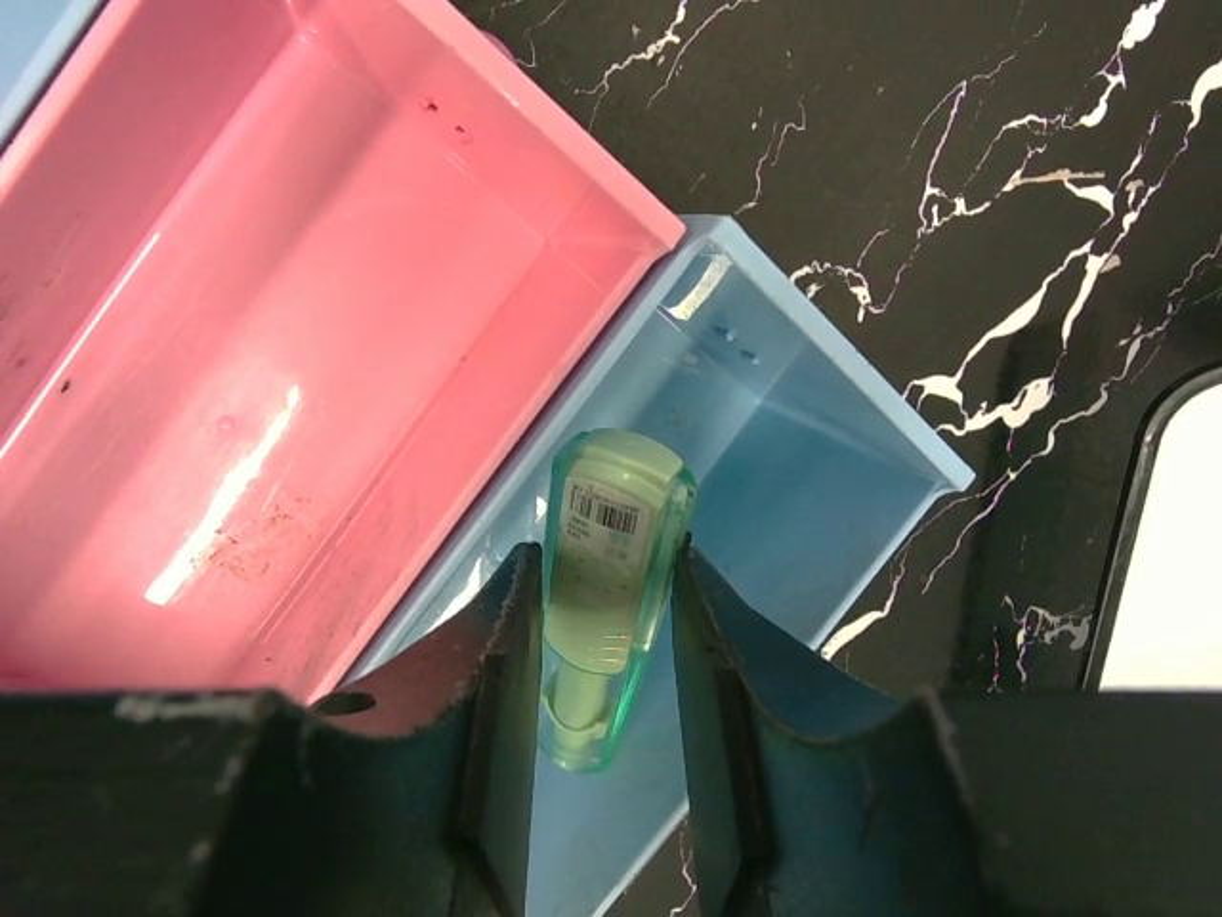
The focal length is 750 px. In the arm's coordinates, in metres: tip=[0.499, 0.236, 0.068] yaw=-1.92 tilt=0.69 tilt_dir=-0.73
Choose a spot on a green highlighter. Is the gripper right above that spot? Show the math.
Green highlighter: at (621, 501)
Going straight down, the gripper lands at: (609, 564)
Error right in the image ≈ -0.004 m
Error up in the image ≈ 0.019 m
Image right, in the arm's axes = (cos(yaw), sin(yaw)) = (cos(-1.92), sin(-1.92)) = (-0.342, -0.940)
Image up, in the arm's axes = (-sin(yaw), cos(yaw)) = (0.940, -0.342)
Move = error right * image right + error up * image up = -0.004 * (-0.342, -0.940) + 0.019 * (0.940, -0.342) = (0.019, -0.003) m
Goal = tip + move = (0.499, 0.236) + (0.019, -0.003) = (0.518, 0.233) m
Distance to move = sqrt(0.019^2 + (-0.003)^2) = 0.019 m
Lined up (within 0.02 m)? 0.019 < 0.02, so yes
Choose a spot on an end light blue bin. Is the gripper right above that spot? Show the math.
End light blue bin: at (816, 469)
Going straight down, the gripper lands at: (609, 564)
Error right in the image ≈ 0.054 m
Error up in the image ≈ 0.012 m
Image right, in the arm's axes = (cos(yaw), sin(yaw)) = (cos(-1.92), sin(-1.92)) = (-0.342, -0.940)
Image up, in the arm's axes = (-sin(yaw), cos(yaw)) = (0.940, -0.342)
Move = error right * image right + error up * image up = 0.054 * (-0.342, -0.940) + 0.012 * (0.940, -0.342) = (-0.007, -0.055) m
Goal = tip + move = (0.499, 0.236) + (-0.007, -0.055) = (0.492, 0.181) m
Distance to move = sqrt((-0.007)^2 + (-0.055)^2) = 0.055 m
Lined up (within 0.02 m)? 0.055 >= 0.02, so no
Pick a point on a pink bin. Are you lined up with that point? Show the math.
Pink bin: at (316, 249)
Going straight down, the gripper lands at: (609, 564)
Error right in the image ≈ -0.053 m
Error up in the image ≈ 0.063 m
Image right, in the arm's axes = (cos(yaw), sin(yaw)) = (cos(-1.92), sin(-1.92)) = (-0.342, -0.940)
Image up, in the arm's axes = (-sin(yaw), cos(yaw)) = (0.940, -0.342)
Move = error right * image right + error up * image up = -0.053 * (-0.342, -0.940) + 0.063 * (0.940, -0.342) = (0.077, 0.028) m
Goal = tip + move = (0.499, 0.236) + (0.077, 0.028) = (0.576, 0.264) m
Distance to move = sqrt(0.077^2 + 0.028^2) = 0.082 m
Lined up (within 0.02 m)? 0.082 >= 0.02, so no
